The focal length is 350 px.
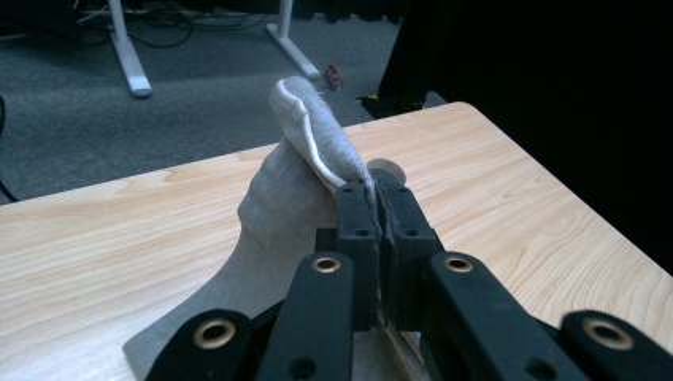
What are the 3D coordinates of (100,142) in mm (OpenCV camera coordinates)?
(-768, -159, 1113)

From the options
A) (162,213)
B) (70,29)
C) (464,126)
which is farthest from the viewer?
(70,29)

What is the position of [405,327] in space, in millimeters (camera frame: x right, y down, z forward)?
(17, 33, 83)

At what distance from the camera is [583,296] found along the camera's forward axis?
358mm

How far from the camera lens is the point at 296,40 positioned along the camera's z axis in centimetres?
187.0

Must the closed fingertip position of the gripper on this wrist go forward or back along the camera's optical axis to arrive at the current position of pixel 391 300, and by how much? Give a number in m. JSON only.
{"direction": "back", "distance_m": 0.029}

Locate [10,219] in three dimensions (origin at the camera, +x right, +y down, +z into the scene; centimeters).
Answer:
(-25.0, 2.2, 26.2)

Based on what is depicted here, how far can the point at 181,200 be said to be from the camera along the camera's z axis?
12.28 inches

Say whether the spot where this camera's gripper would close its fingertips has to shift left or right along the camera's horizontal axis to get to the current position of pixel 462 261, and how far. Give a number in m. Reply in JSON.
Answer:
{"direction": "right", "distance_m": 0.017}

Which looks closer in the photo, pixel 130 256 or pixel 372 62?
pixel 130 256

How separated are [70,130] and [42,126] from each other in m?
0.082

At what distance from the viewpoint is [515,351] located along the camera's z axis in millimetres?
50

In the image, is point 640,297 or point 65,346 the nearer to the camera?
point 65,346

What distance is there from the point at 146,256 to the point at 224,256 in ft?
0.194

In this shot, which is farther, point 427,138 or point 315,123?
point 427,138

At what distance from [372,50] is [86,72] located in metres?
1.417

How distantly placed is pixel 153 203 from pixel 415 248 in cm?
28.7

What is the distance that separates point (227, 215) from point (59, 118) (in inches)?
46.87

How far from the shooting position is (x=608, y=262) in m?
0.401

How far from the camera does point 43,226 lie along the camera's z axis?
0.873ft

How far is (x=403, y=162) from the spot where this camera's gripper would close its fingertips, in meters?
0.323

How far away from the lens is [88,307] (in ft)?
0.781

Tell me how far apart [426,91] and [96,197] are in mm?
1286

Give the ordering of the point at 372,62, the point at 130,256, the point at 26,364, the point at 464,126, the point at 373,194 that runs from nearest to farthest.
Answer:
the point at 373,194 → the point at 26,364 → the point at 130,256 → the point at 464,126 → the point at 372,62

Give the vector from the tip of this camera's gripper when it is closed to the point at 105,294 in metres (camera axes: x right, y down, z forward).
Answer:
(-0.176, 0.067, 0.133)

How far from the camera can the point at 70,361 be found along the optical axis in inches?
8.52

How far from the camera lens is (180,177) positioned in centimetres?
32.8
